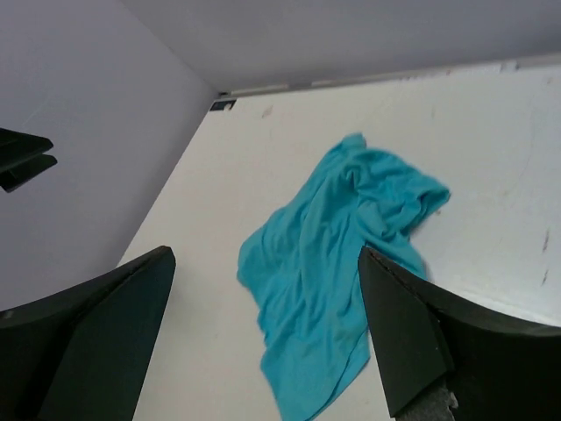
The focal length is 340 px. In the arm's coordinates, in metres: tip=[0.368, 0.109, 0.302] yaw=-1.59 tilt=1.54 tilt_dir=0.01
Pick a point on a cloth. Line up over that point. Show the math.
Cloth: pixel (363, 196)
Where the gripper would land: (444, 374)
Gap right in the image: about -0.037 m
Gap up in the image: about 0.217 m
Image right, in the arm's axes = (cos(yaw), sin(yaw)) = (cos(-1.59), sin(-1.59)) = (-0.019, -1.000)
Image up, in the arm's axes = (-sin(yaw), cos(yaw)) = (1.000, -0.019)
Move = gap right * image right + gap up * image up = -0.037 * (-0.019, -1.000) + 0.217 * (1.000, -0.019) = (0.218, 0.033) m
New position = tip + move = (0.368, 0.109) + (0.218, 0.033) = (0.586, 0.142) m
Length of the move = sqrt(0.218^2 + 0.033^2) = 0.220 m
Already lined up (within 0.02 m)? 0.220 >= 0.02, so no
